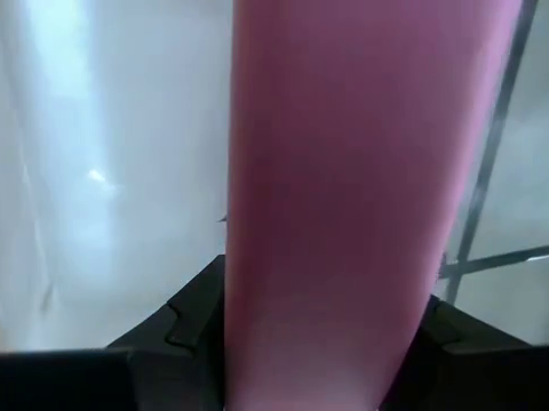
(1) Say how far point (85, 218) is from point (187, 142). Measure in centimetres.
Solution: 5.5
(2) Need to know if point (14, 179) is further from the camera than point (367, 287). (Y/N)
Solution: Y
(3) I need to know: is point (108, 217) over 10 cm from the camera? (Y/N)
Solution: Y
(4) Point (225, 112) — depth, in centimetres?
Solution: 15.5
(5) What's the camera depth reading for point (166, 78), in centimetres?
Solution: 14.6
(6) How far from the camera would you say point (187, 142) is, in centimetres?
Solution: 15.6
